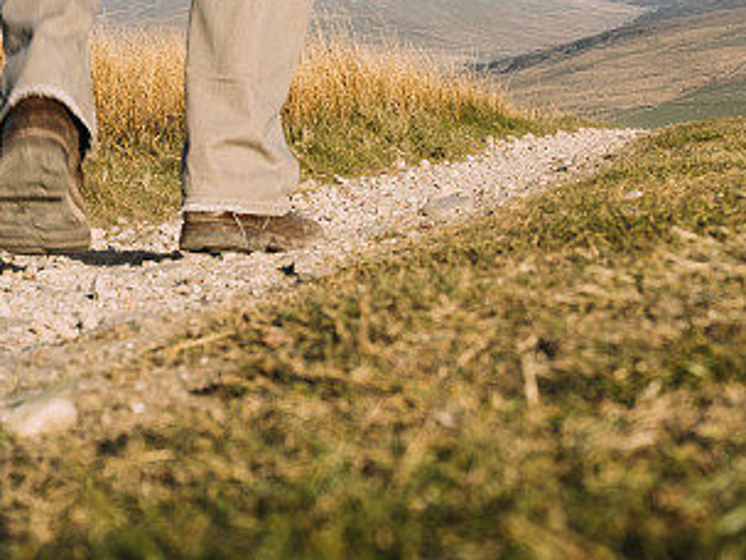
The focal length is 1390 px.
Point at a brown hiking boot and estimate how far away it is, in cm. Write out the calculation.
Position in the image: (40, 180)
Opposite edges: (38, 97), (42, 251)
Size in pixels = sqrt((42 - 38)**2 + (251 - 97)**2) = 154 px
Physical size ~ 19.0 cm
Depth = focal length * physical size / size in pixels = 1390 * 19.0 / 154 = 171.5 cm
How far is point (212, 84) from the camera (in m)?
1.759
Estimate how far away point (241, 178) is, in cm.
176.4
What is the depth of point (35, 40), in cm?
170.9
